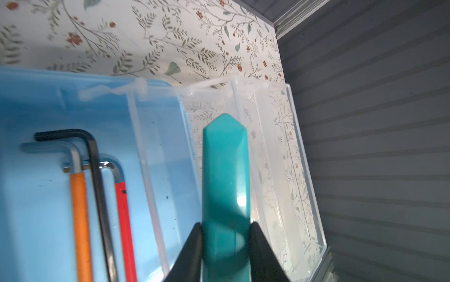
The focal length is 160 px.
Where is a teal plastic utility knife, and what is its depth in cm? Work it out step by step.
Location: (225, 171)
Edges: (202, 197), (250, 197)
Apparent size = 250 - 202 = 48 px
Actual size ~ 2.5 cm
Depth = focal length * actual size / apparent size = 160 * 2.5 / 48 = 8.3 cm
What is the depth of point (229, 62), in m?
0.353
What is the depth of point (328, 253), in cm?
51.5
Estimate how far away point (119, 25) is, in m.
0.218
